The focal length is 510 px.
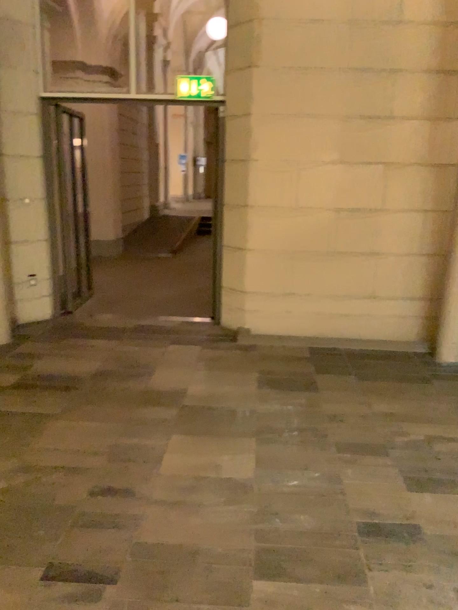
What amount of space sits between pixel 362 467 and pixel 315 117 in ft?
10.1

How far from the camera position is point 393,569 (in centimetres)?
202

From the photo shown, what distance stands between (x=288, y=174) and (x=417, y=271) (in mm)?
1497

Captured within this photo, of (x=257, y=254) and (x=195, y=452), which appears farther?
(x=257, y=254)

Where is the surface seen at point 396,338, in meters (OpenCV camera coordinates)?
(1.56, 0.33, 4.80)

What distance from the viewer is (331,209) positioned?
15.3ft

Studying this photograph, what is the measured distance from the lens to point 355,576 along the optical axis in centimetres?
198

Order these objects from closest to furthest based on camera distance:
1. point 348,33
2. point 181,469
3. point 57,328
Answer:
1. point 181,469
2. point 348,33
3. point 57,328

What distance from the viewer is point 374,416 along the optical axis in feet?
10.8

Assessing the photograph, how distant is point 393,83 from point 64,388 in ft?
12.0

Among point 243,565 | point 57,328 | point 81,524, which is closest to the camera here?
point 243,565

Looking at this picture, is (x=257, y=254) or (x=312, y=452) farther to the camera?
(x=257, y=254)

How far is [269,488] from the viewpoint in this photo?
251 cm

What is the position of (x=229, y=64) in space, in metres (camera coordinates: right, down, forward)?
(-0.01, -2.13, 4.55)

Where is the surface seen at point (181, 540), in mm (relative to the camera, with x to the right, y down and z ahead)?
(-205, 1000, 2145)

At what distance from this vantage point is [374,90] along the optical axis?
14.4 ft

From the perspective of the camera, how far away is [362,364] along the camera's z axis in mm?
4234

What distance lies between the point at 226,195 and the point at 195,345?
1.46 meters

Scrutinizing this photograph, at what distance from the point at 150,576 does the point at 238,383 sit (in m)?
1.89

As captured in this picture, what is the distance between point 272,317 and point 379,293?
1033 mm

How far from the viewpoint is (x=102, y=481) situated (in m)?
2.54

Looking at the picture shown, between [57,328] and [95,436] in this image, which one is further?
[57,328]

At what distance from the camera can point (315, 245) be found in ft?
15.6
